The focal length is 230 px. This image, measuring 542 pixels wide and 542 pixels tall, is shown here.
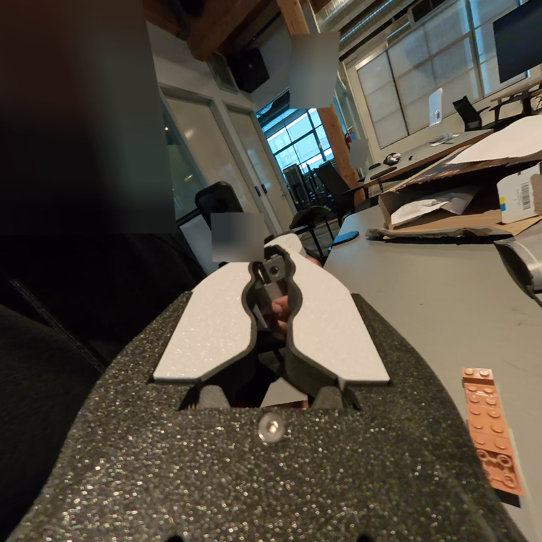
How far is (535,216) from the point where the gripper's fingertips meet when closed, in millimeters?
394

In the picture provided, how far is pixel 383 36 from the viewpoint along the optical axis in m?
4.890

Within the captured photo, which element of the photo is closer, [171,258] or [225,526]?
[225,526]

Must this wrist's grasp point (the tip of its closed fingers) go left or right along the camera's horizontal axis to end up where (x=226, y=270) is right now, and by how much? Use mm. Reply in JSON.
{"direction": "left", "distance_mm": 21}

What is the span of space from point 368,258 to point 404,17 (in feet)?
22.847

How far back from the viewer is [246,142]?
370.7 centimetres

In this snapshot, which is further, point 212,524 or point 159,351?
point 159,351

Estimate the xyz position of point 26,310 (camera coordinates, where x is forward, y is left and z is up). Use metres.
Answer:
(0.192, 0.207, -0.033)

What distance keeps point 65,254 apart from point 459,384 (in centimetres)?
36.3

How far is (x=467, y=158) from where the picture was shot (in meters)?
0.386

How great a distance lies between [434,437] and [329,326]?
0.122ft

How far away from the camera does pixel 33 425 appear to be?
16.4 cm

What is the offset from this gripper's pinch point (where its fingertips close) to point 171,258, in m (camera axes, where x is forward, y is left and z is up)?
(0.181, 0.142, 0.009)

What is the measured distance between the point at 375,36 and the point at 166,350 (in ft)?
24.469

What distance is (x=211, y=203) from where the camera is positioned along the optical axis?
0.250 meters

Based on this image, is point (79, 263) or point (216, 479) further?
point (79, 263)

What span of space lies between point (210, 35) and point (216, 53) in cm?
89.3

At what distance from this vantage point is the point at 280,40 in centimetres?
359.5

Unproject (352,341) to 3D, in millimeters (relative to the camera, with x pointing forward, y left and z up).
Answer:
(74, -27, -23)

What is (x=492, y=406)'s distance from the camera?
0.142 metres

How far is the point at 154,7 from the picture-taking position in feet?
8.013

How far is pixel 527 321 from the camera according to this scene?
18.6 cm

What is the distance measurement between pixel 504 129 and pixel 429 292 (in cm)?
36.5

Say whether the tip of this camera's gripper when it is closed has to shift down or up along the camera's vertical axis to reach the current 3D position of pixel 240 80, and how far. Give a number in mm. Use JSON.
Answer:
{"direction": "up", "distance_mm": 3194}

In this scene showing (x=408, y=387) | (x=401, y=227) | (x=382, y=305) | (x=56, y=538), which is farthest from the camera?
(x=401, y=227)

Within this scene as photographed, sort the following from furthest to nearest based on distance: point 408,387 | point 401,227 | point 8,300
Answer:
point 401,227 → point 8,300 → point 408,387

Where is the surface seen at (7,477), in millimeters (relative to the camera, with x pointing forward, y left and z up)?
(141, 163, -128)
